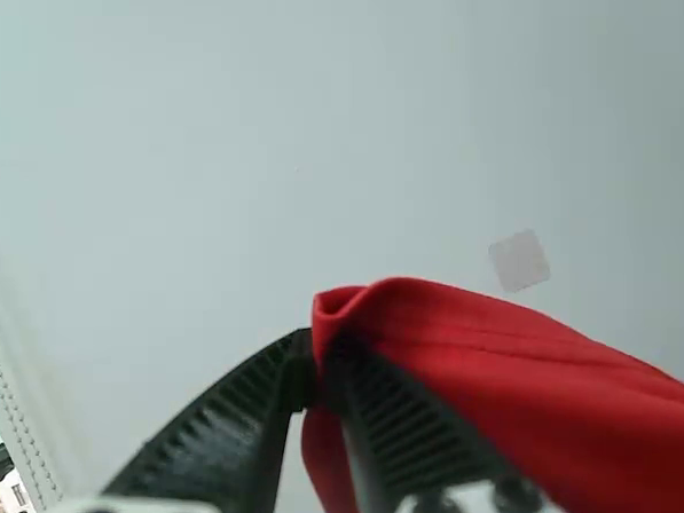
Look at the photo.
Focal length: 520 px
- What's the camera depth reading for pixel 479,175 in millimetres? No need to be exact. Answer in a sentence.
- Pixel 479,175 lies at roughly 576 mm from the camera.
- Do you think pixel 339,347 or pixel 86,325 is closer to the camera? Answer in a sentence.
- Between pixel 339,347 and pixel 86,325, the one more in the foreground is pixel 339,347.
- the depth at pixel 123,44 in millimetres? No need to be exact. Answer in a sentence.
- Pixel 123,44 appears at a camera distance of 571 mm.
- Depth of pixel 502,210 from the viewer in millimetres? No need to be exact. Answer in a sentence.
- Pixel 502,210 is at a depth of 577 mm.
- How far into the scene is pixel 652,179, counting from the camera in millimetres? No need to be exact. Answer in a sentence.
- Pixel 652,179 appears at a camera distance of 585 mm.
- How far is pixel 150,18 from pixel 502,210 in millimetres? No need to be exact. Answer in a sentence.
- distance from pixel 150,18 to pixel 502,210 is roughly 443 mm
